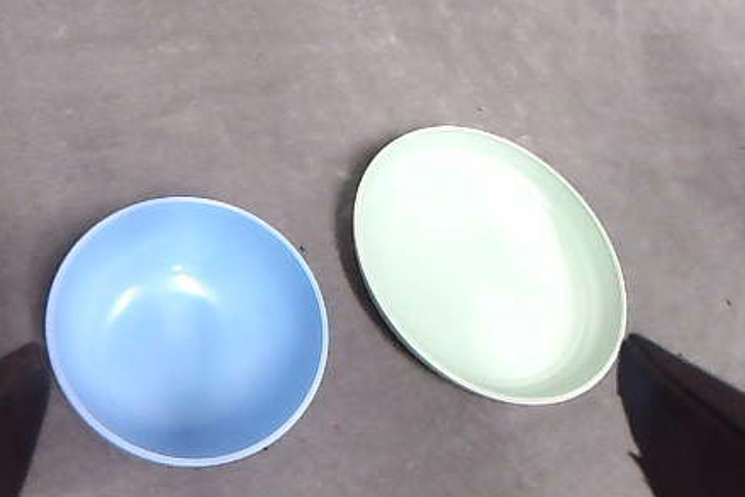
The gap from the gripper tips to the green plate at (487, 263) is around 0.41 meters.
The arm's lateral step to align the jaws with the blue bowl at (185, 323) is 0.08 meters to the left.
